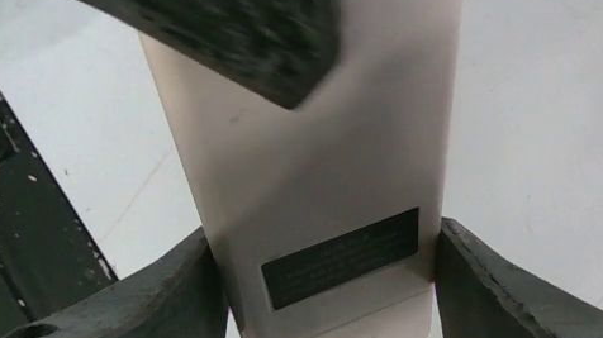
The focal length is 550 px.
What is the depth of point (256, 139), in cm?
9.4
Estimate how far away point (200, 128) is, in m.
0.09
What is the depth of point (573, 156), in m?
0.38
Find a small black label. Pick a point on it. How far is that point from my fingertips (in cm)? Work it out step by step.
Where the fingertips would meet: pixel (333, 229), depth ≈ 14.9 cm
Small black label: pixel (321, 266), depth ≈ 11.9 cm
Ahead = object depth − fingertip depth = 11.9 − 14.9 = -3.0 cm
Right of the fingertips ≈ -0.3 cm
Down from the fingertips ≈ 0.5 cm
Distance = √(ahead² + right² + down²) = √((-3.0)² + (-0.3)² + 0.5²) = 3.1 cm
